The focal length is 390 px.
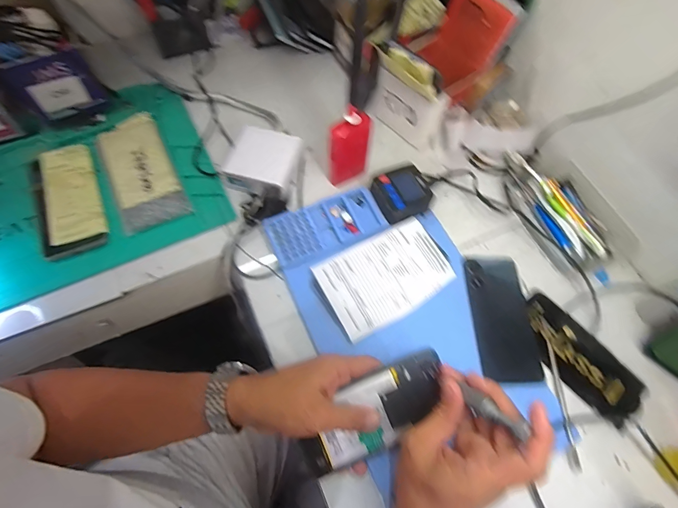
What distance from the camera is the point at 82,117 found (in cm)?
57.8

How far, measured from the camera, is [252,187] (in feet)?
1.684

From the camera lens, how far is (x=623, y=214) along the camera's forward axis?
1.665 feet

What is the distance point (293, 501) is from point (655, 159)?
40.77 inches

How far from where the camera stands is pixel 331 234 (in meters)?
0.502

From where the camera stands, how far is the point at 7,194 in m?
0.522

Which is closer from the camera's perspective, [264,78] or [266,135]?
[266,135]

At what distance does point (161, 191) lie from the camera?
52.0 centimetres

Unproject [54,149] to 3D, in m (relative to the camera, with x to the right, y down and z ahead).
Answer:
(-0.405, -0.150, 0.552)

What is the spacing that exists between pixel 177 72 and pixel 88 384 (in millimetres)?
532

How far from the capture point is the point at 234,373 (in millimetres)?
392

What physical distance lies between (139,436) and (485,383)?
0.337 metres

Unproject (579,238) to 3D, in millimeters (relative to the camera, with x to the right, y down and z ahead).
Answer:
(313, -20, 503)

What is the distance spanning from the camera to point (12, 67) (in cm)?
49.4

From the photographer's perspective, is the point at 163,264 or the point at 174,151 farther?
the point at 174,151

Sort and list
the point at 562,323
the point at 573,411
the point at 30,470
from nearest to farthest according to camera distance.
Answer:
the point at 30,470
the point at 573,411
the point at 562,323

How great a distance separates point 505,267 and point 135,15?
746 mm

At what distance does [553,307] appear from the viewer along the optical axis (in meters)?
0.484

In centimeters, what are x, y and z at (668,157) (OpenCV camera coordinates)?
(38.5, -11.3, 45.2)

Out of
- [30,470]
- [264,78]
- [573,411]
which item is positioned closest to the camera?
[30,470]

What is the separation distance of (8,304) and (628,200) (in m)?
0.775

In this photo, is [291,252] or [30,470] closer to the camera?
[30,470]

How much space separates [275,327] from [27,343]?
30.2cm
